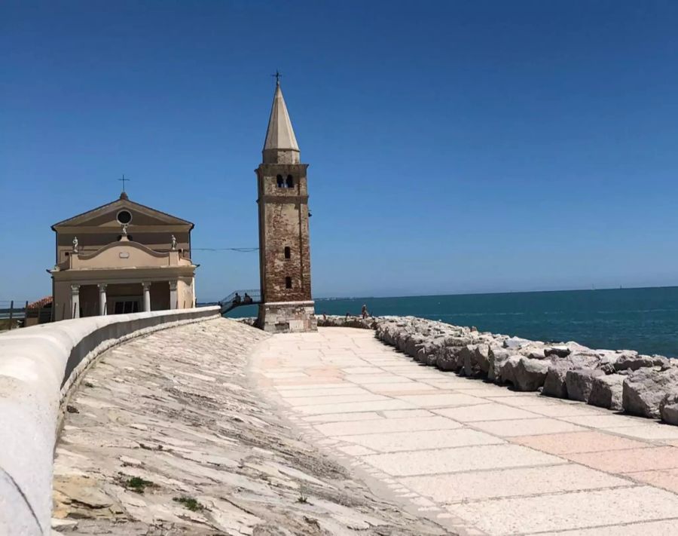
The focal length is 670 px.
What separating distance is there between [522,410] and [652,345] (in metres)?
38.7

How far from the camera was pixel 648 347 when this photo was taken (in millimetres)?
41844

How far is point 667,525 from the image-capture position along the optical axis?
454 centimetres

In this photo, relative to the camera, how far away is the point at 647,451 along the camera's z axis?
262 inches

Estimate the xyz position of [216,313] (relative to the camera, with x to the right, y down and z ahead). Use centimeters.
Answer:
(-614, 227, 3341)

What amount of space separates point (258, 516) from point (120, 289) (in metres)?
34.5

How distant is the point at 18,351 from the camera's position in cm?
361

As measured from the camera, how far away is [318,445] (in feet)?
24.1

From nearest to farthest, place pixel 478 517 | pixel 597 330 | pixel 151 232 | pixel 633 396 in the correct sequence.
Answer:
1. pixel 478 517
2. pixel 633 396
3. pixel 151 232
4. pixel 597 330

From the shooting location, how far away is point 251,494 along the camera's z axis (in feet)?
12.8

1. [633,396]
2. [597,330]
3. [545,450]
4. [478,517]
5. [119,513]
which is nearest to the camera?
[119,513]

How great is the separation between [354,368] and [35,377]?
13.4m

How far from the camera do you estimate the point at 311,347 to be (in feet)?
80.3

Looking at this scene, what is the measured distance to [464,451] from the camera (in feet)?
22.7

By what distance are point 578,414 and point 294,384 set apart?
5718 millimetres

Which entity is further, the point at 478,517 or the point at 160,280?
the point at 160,280

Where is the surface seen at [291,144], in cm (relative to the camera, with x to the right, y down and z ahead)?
(-280, -723, 3897)

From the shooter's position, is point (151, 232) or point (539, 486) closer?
point (539, 486)

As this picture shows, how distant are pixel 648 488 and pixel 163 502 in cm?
405

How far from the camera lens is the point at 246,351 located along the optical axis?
21656 mm

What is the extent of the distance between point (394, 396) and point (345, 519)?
279 inches

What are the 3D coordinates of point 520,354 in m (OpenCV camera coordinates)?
(3.52, 1.68, 12.94)

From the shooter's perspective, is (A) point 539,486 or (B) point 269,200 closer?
(A) point 539,486
